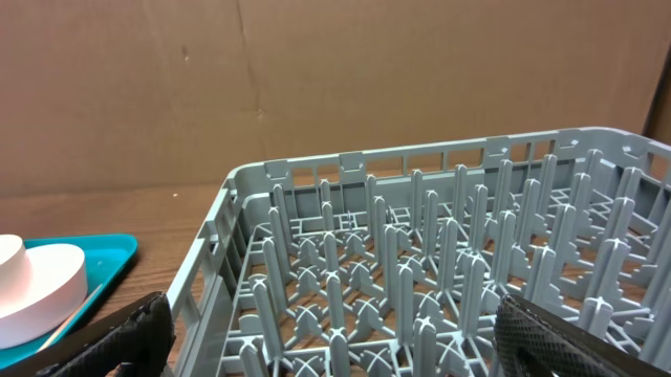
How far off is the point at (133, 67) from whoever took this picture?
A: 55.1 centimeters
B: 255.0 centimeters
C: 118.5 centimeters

A

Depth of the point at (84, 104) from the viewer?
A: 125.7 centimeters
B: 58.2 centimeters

B

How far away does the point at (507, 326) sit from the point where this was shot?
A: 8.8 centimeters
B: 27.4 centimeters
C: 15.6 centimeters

A

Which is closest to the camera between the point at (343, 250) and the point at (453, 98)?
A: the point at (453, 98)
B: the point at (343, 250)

B

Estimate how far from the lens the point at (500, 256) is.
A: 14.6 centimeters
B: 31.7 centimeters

B

